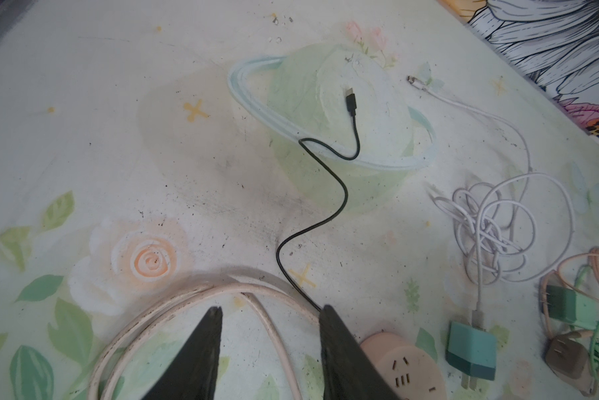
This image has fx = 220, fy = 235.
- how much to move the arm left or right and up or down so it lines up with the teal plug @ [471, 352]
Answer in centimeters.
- Right: 21.5 cm / down: 16.4 cm.
